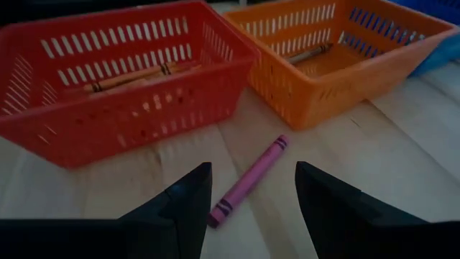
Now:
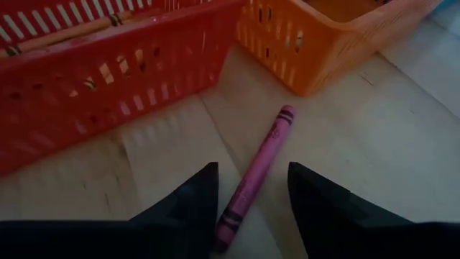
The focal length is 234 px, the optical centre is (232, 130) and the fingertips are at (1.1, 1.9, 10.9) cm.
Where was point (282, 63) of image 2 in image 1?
[281, 105]
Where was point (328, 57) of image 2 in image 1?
[312, 102]
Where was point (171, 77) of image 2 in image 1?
[198, 109]
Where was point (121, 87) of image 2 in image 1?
[166, 114]
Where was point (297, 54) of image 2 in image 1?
[290, 99]
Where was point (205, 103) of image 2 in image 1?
[221, 130]
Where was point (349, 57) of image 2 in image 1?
[333, 103]
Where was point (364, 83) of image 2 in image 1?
[351, 124]
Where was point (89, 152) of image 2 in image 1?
[136, 157]
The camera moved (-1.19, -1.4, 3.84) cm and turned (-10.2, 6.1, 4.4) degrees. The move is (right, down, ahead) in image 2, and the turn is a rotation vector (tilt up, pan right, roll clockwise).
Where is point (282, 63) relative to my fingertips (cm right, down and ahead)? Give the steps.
Same point in image 1: (281, 105)
Lens distortion: small
Corrected for the turn = (281, 105) rotated by (10.2, -6.1, -4.4) degrees = (253, 59)
Disparity in x = 253 - 282 = -29 px
Pixels from centre = 253 - 232 = 21 px
Depth = (focal length * move right - pixels from centre * move ahead) / disparity = (234 * (-1.19) - 21 * 3.84) / (-29) = (-278.46 - 80.64) / (-29) = -359.1 / (-29) = 12.4 cm
Right of the camera = (x - centre x) * depth / focal length = (282 - 232) * 12.4 / 234 = 2.6 cm
Down from the camera = (y - centre y) * depth / focal length = (63 - 130) * 12.4 / 234 = -3.6 cm
From the fingertips = (right, down, depth) - fingertips = (2.6, -3.6, 12.4) - (1.1, 1.9, 10.9) = (1.5, -5.5, 1.5) cm
Between the fingers? no
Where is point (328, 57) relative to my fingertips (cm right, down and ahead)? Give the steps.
Same point in image 1: (312, 102)
Lens distortion: small
Corrected for the turn = (312, 102) rotated by (10.2, -6.1, -4.4) degrees = (284, 55)
Disparity in x = 284 - 328 = -44 px
Pixels from centre = 284 - 232 = 52 px
Depth = (focal length * move right - pixels from centre * move ahead) / disparity = (234 * (-1.19) - 52 * 3.84) / (-44) = (-278.46 - 199.68) / (-44) = -478.14 / (-44) = 10.9 cm
Right of the camera = (x - centre x) * depth / focal length = (328 - 232) * 10.9 / 234 = 4.5 cm
Down from the camera = (y - centre y) * depth / focal length = (57 - 130) * 10.9 / 234 = -3.4 cm
From the fingertips = (right, down, depth) - fingertips = (4.5, -3.4, 10.9) - (1.1, 1.9, 10.9) = (3.4, -5.3, 0.0) cm
Between the fingers? no
